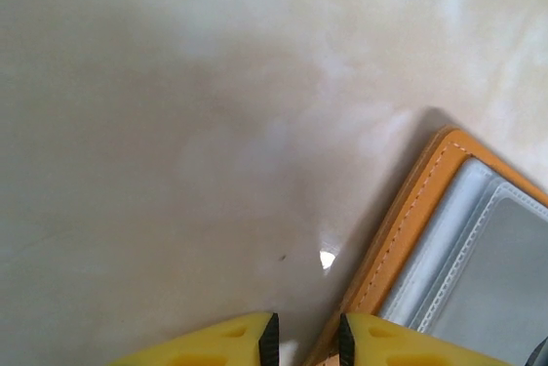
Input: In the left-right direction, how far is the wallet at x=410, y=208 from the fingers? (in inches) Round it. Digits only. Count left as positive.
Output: -1
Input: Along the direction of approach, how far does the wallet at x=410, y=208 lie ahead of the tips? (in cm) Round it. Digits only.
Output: 1
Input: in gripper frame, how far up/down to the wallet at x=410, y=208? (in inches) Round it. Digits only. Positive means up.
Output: 1
